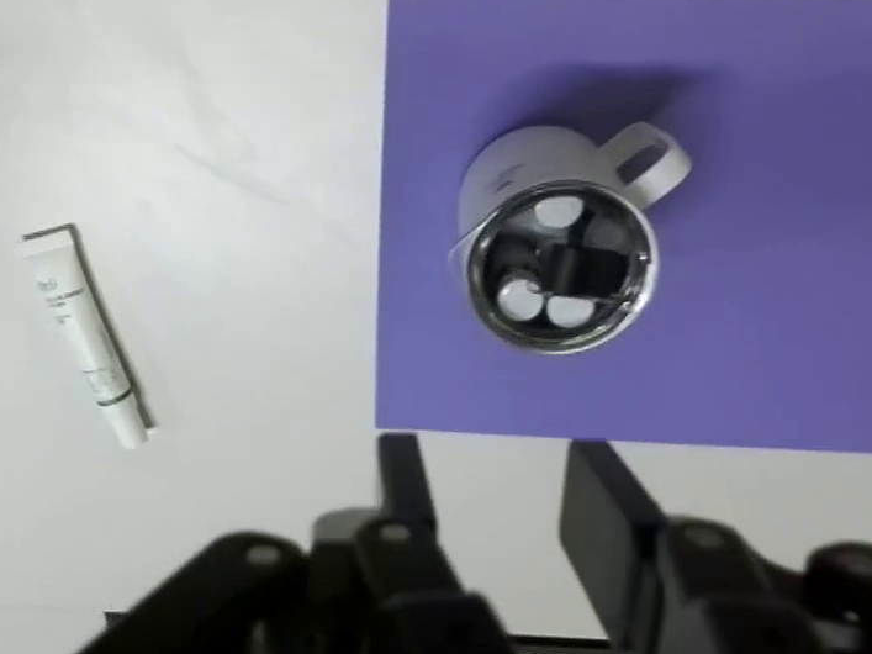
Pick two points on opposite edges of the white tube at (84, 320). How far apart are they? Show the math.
True size ≈ 14.4 cm
Edge pixels: (45, 230), (138, 445)
Size in the image = √((138 − 45)² + (445 − 230)²) = 234 px
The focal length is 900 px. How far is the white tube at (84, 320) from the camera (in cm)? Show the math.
Depth = focal length × true size ÷ size in the image = 900 × 14.4 ÷ 234 = 55.4 cm
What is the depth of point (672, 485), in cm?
58.1
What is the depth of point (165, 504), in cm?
62.3
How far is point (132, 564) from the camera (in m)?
0.66
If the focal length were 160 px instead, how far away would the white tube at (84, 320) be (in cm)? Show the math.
Depth = focal length × true size ÷ size in the image = 160 × 14.4 ÷ 234 = 9.8 cm
